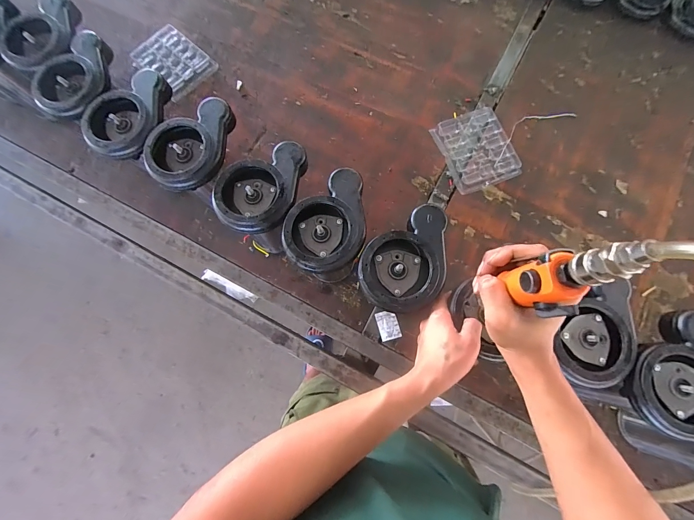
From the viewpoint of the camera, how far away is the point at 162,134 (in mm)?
503

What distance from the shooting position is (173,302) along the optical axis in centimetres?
145.2

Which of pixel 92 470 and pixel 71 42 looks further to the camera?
pixel 92 470

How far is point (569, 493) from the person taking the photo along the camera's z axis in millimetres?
274

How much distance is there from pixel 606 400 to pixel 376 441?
17.73 inches

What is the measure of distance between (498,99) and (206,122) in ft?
2.115

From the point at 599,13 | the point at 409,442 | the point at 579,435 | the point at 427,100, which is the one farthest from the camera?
the point at 599,13

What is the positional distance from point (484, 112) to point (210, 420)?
60.02 inches

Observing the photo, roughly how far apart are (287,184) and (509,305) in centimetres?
35.1

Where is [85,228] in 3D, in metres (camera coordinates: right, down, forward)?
(-0.556, -0.068, 0.642)

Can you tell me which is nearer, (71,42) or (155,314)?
(71,42)

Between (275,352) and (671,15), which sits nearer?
(671,15)

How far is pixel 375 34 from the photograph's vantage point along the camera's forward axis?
0.766 m

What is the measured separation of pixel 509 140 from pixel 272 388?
1319 mm

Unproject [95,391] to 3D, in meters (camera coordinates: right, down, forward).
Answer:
(-1.097, 0.576, 1.320)

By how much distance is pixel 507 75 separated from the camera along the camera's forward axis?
730mm

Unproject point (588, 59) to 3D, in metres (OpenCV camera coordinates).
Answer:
(0.584, -0.485, 0.731)

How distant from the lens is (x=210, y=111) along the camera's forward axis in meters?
0.515

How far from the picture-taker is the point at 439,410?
49.72 inches

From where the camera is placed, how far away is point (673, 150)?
2.224ft

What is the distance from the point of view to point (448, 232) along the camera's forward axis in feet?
2.104

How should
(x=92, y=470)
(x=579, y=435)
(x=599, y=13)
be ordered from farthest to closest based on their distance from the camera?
1. (x=92, y=470)
2. (x=599, y=13)
3. (x=579, y=435)

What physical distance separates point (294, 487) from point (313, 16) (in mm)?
994
